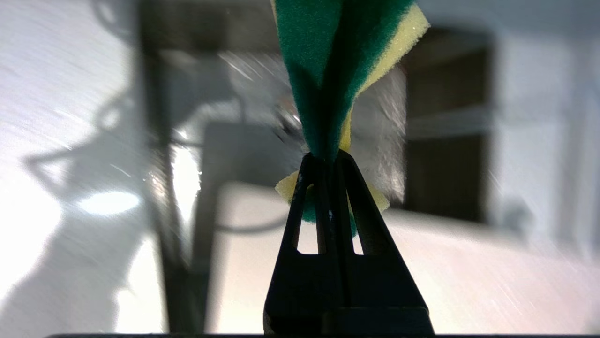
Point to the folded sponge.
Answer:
(338,61)

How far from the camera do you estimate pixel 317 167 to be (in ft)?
0.386
